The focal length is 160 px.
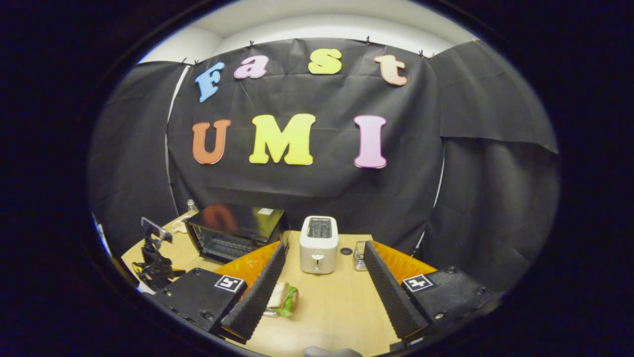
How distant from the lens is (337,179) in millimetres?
785

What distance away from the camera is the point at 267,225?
0.474 m

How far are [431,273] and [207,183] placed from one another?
1086 mm

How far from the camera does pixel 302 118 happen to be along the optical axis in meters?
0.754

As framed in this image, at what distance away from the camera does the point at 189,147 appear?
775mm

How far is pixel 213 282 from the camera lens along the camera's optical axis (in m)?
0.055

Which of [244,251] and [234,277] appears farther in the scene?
[244,251]

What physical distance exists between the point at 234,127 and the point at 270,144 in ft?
0.843

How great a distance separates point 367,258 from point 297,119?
788 millimetres

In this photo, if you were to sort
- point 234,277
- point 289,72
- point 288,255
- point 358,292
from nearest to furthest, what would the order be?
1. point 234,277
2. point 358,292
3. point 288,255
4. point 289,72

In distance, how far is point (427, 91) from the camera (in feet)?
2.061

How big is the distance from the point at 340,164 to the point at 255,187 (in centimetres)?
47.1

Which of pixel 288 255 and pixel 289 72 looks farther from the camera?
pixel 289 72

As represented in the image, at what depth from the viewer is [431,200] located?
761mm

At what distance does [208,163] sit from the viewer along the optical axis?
0.797 meters

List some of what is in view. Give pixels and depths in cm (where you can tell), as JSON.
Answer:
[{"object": "oven", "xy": [232, 230], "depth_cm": 40.6}, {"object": "sandwich", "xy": [283, 297]}]

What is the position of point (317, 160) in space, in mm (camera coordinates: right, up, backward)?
(-6, 119, -783)

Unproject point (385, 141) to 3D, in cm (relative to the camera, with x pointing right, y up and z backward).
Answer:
(33.3, 23.1, -72.9)
